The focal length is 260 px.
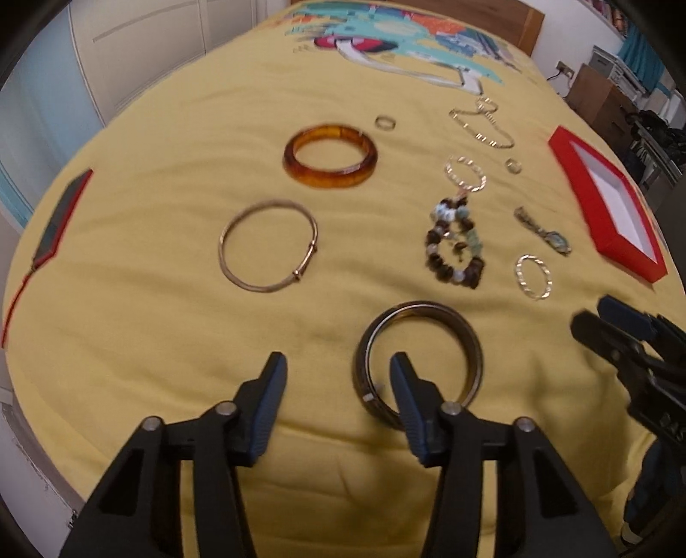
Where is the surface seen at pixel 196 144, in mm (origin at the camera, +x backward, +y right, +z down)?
(-210, -146, -147)

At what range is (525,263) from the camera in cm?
16.9

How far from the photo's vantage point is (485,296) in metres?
0.156

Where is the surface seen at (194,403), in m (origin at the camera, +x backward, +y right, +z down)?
(-0.119, -0.080, 0.063)

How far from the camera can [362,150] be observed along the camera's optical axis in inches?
7.93

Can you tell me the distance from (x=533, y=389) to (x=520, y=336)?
3.8 centimetres

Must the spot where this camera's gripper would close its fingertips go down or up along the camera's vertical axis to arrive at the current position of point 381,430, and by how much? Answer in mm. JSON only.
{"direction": "down", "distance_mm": 39}

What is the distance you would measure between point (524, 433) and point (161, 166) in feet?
1.065

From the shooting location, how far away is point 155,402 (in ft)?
0.379

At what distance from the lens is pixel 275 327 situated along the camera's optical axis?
0.467 ft

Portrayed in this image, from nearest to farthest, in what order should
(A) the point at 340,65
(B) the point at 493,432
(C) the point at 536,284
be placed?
(B) the point at 493,432 < (C) the point at 536,284 < (A) the point at 340,65

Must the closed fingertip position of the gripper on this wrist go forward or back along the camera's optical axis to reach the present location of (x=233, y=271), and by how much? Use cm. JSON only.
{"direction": "forward", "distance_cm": 2.4}

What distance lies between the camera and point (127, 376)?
0.392 ft

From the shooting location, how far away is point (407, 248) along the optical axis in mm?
167

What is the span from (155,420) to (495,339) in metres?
0.181

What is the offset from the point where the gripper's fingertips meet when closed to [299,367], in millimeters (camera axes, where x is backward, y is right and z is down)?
(-3, -21, 6)

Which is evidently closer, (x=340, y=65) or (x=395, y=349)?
(x=395, y=349)

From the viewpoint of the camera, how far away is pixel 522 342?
0.143 m

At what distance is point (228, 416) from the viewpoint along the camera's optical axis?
0.072 metres

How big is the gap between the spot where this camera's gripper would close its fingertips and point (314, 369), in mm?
16

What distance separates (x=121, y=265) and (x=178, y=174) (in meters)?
0.097

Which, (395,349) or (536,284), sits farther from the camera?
(536,284)

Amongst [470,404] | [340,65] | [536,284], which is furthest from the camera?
[340,65]

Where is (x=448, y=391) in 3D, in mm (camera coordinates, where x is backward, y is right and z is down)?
(-131, 62, 57)

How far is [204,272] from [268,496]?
0.138 meters

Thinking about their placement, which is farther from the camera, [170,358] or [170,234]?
[170,234]

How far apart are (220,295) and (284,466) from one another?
10.4 cm
